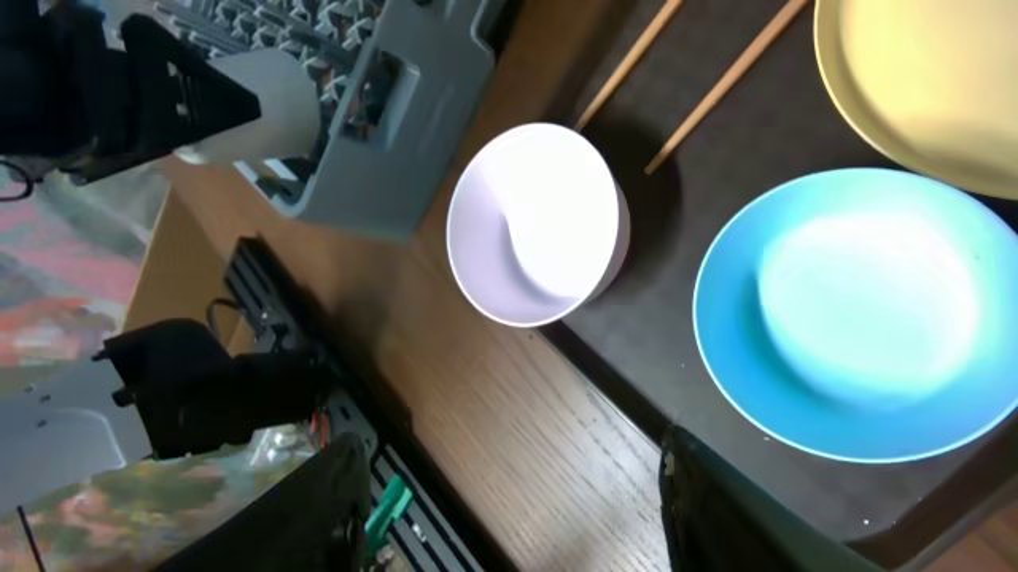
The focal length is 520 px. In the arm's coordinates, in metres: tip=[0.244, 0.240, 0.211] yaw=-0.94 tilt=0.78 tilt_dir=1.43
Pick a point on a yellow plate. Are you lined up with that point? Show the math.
Yellow plate: at (916, 56)
Spot straight below the gripper: (723, 387)
Error right in the picture ≈ 0.078 m
Error up in the picture ≈ 0.151 m
Picture right, in the arm's axes = (cos(yaw), sin(yaw)) = (cos(-0.94), sin(-0.94)) = (0.590, -0.808)
Picture up, in the arm's axes = (-sin(yaw), cos(yaw)) = (0.808, 0.590)
Move = error right × picture right + error up × picture up = 0.078 × (0.590, -0.808) + 0.151 × (0.808, 0.590) = (0.168, 0.026) m
Goal = tip + move = (0.244, 0.240) + (0.168, 0.026) = (0.412, 0.266) m
Distance to move = √(0.168² + 0.026²) = 0.170 m
Lined up (within 0.02 m)? 0.170 ≥ 0.02, so no
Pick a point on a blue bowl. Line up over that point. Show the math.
Blue bowl: at (856, 293)
Spot straight below the gripper: (723, 387)
Error right in the picture ≈ 0.050 m
Error up in the picture ≈ 0.044 m
Picture right, in the arm's axes = (cos(yaw), sin(yaw)) = (cos(-0.94), sin(-0.94)) = (0.590, -0.808)
Picture up, in the arm's axes = (-sin(yaw), cos(yaw)) = (0.808, 0.590)
Move = error right × picture right + error up × picture up = 0.050 × (0.590, -0.808) + 0.044 × (0.808, 0.590) = (0.065, -0.014) m
Goal = tip + move = (0.244, 0.240) + (0.065, -0.014) = (0.309, 0.226) m
Distance to move = √(0.065² + (-0.014)²) = 0.066 m
Already lined up (within 0.02 m)? 0.066 ≥ 0.02, so no
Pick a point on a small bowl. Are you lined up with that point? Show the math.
Small bowl: at (538, 212)
Spot straight below the gripper: (723, 387)
Error right in the picture ≈ -0.125 m
Error up in the picture ≈ 0.104 m
Picture right, in the arm's axes = (cos(yaw), sin(yaw)) = (cos(-0.94), sin(-0.94)) = (0.590, -0.808)
Picture up, in the arm's axes = (-sin(yaw), cos(yaw)) = (0.808, 0.590)
Move = error right × picture right + error up × picture up = -0.125 × (0.590, -0.808) + 0.104 × (0.808, 0.590) = (0.010, 0.162) m
Goal = tip + move = (0.244, 0.240) + (0.010, 0.162) = (0.254, 0.402) m
Distance to move = √(0.010² + 0.162²) = 0.162 m
Lined up (within 0.02 m)? 0.162 ≥ 0.02, so no
